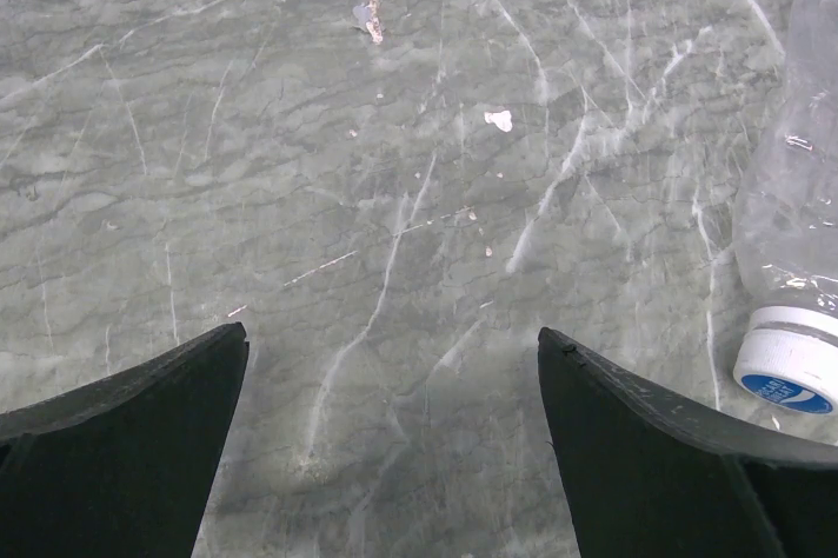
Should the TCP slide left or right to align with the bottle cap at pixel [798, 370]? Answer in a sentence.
For alignment with the bottle cap at pixel [798, 370], the direction of travel is right.
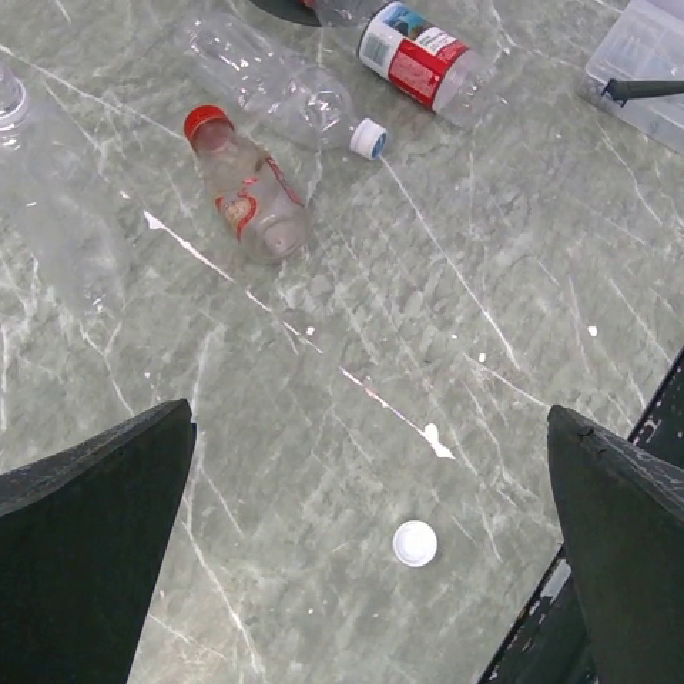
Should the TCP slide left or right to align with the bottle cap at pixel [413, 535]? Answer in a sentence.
For alignment with the bottle cap at pixel [413, 535], the direction of travel is right.
